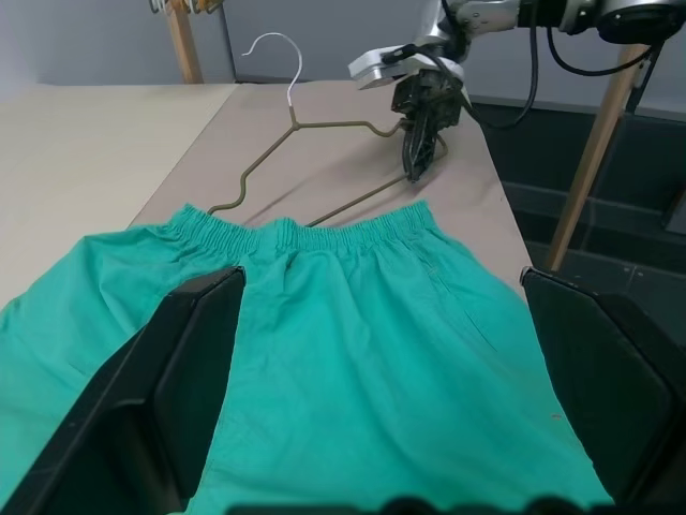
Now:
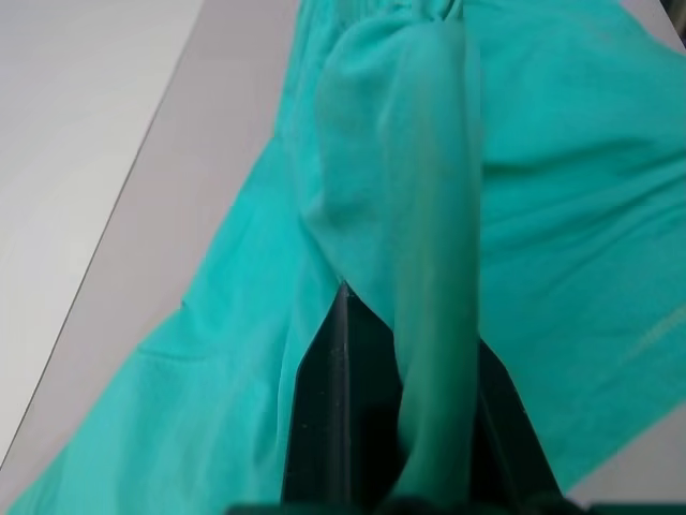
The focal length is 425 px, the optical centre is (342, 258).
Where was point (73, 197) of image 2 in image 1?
out of view
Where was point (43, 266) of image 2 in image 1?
out of view
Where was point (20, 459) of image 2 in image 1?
out of view
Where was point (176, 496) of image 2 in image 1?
out of view
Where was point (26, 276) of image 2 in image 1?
out of view
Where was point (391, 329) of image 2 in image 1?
on the gripper
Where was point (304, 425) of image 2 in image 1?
on the gripper
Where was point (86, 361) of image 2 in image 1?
out of view
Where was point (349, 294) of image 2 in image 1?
on the gripper
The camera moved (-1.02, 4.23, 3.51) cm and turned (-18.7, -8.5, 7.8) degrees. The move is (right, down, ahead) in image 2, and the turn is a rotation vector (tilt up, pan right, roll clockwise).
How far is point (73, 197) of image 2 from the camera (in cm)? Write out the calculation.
In image 1: out of view, so can't triangulate
Depth ≈ 30.7 cm
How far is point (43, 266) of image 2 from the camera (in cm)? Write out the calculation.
In image 1: out of view, so can't triangulate
Depth ≈ 27.8 cm
